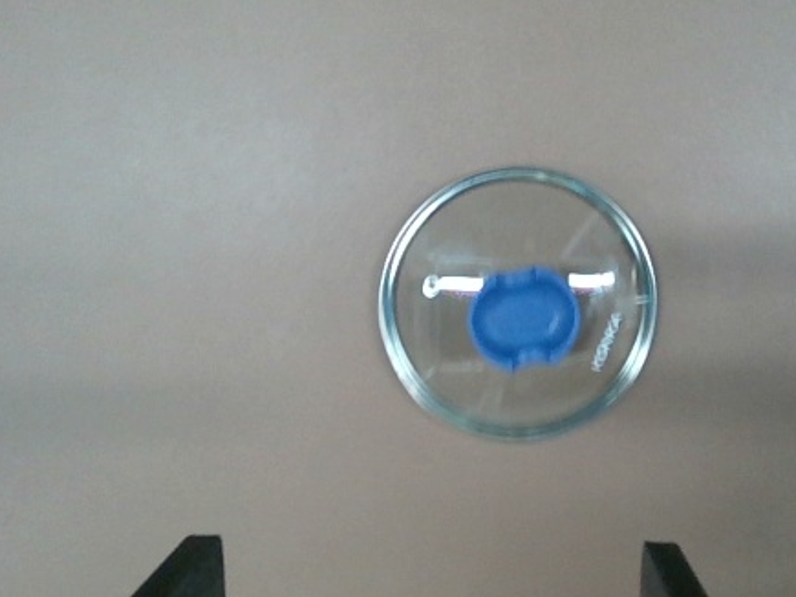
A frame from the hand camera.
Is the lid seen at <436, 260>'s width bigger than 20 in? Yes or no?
No.
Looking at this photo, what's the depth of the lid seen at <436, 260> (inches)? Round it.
Around 18 in.
